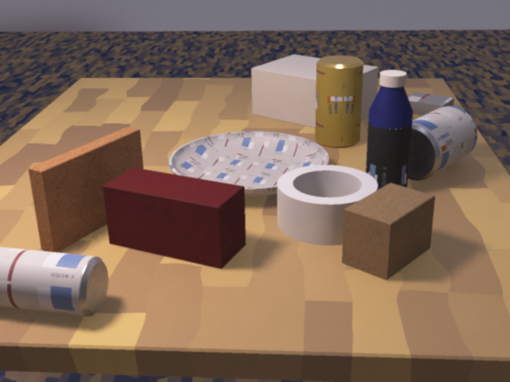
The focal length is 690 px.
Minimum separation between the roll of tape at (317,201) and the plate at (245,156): 0.5cm
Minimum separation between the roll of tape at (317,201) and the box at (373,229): 1.2cm
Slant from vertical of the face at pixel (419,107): 0°
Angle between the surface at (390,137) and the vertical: 0°
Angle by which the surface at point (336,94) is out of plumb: 0°
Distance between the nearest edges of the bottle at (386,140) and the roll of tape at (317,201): 4.1cm
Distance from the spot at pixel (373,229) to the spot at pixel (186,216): 18.3cm
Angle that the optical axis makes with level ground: 24°
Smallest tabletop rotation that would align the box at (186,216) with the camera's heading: 64°
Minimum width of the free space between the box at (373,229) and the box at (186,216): 10.6cm
